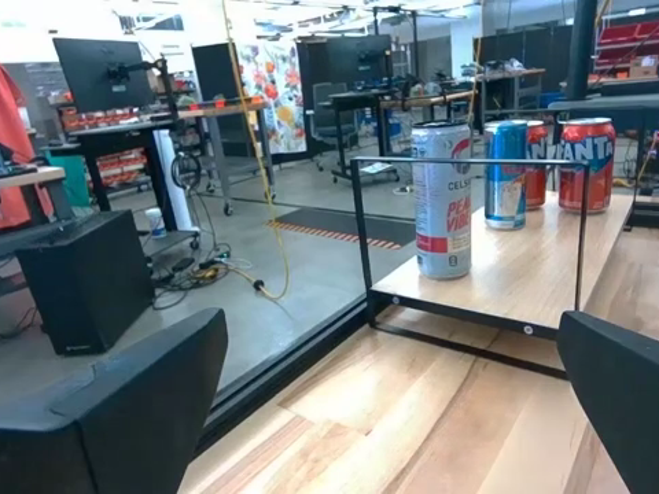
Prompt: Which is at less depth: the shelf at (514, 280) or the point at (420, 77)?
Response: the shelf at (514, 280)

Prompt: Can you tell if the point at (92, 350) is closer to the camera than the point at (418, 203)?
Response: no

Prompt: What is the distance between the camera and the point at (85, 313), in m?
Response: 1.97 m

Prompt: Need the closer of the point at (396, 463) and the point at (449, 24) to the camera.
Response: the point at (396, 463)

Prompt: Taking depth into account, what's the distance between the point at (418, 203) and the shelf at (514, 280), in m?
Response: 0.12 m

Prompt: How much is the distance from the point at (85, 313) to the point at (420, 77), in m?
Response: 3.64 m

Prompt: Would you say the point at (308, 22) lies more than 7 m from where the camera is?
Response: no

